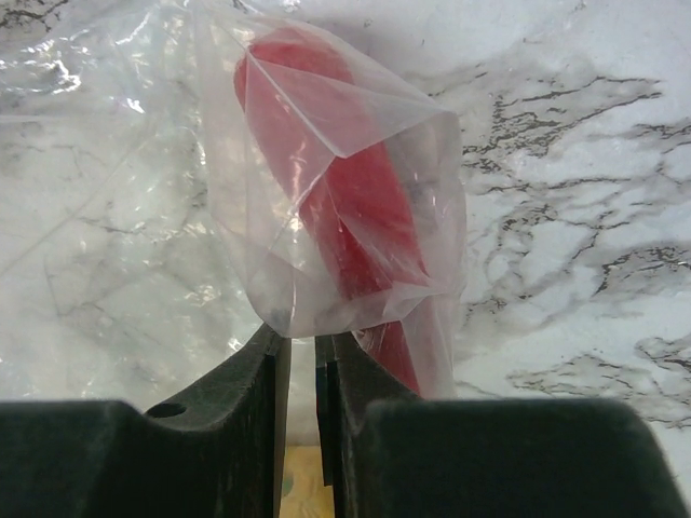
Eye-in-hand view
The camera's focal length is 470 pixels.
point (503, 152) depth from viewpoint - 13.2cm
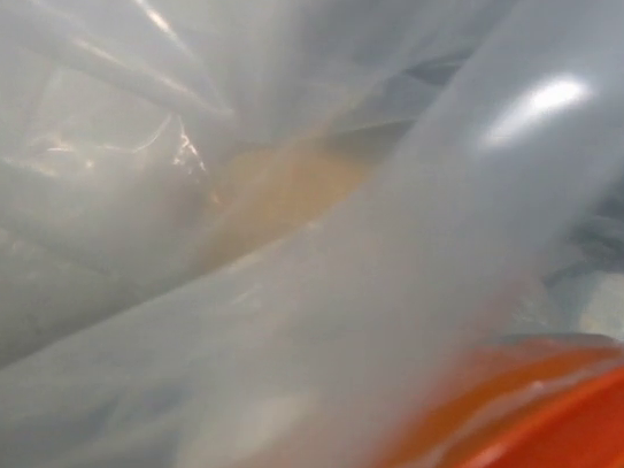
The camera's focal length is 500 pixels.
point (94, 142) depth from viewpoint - 12.7cm
